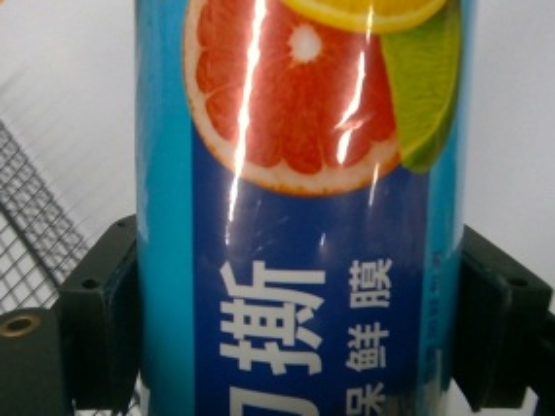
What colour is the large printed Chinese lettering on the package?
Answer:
The large lettering is white.
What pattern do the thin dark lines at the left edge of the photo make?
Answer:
They make a criss-cross grid, like wire mesh.
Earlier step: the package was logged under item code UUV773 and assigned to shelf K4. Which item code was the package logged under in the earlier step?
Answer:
UUV773
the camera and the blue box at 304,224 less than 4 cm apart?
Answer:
No
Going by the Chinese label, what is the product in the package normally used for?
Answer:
Wrapping food to keep it fresh
